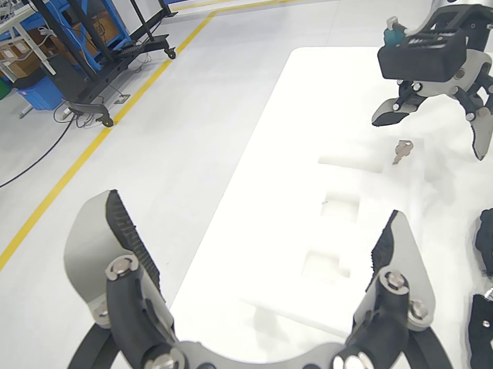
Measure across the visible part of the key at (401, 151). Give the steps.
Real size ≈ 3.7 cm
Opposite edges: (396, 163), (407, 140)
Apparent size = √((407 - 396)² + (163 - 140)²) = 25 px
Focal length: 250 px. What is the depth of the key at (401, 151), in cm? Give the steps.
Depth = focal length · real size / apparent size = 250 · 3.7 / 25 = 37.0 cm
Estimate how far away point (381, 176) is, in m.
0.363
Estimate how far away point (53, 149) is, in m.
1.822
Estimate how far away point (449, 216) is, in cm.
34.7
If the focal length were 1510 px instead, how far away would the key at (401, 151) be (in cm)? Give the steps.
Depth = focal length · real size / apparent size = 1510 · 3.7 / 25 = 223.5 cm
